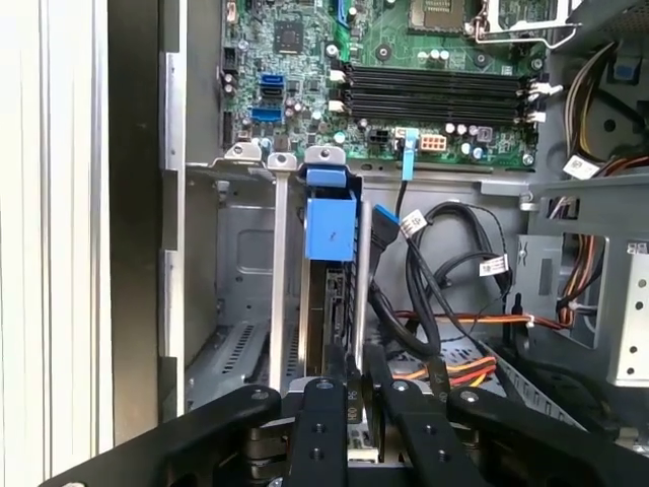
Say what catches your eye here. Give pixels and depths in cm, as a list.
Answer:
- drive cage [244, 294]: 33.7 cm
- disk [330, 294]: 18.5 cm

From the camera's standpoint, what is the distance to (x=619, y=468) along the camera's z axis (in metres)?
0.077

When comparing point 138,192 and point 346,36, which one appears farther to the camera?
point 346,36

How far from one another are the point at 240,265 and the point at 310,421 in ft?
0.819

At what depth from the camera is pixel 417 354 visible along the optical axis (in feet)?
0.779

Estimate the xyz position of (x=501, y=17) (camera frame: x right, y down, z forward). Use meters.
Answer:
(0.135, -0.176, 0.303)

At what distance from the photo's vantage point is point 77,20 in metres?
0.315

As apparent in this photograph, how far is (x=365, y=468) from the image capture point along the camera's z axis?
84 mm

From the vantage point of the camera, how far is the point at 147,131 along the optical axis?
0.502ft

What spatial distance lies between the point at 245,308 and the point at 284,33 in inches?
8.64

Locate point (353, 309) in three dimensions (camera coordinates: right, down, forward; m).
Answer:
(0.013, 0.029, 0.189)

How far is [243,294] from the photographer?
1.105 feet

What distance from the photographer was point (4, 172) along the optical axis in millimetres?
327

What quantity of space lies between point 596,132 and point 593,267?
11.2cm

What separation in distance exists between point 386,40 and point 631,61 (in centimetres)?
20.1

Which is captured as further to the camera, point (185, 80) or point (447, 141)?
point (447, 141)

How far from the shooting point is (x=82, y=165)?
0.328 metres

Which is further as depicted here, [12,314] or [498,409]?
[12,314]
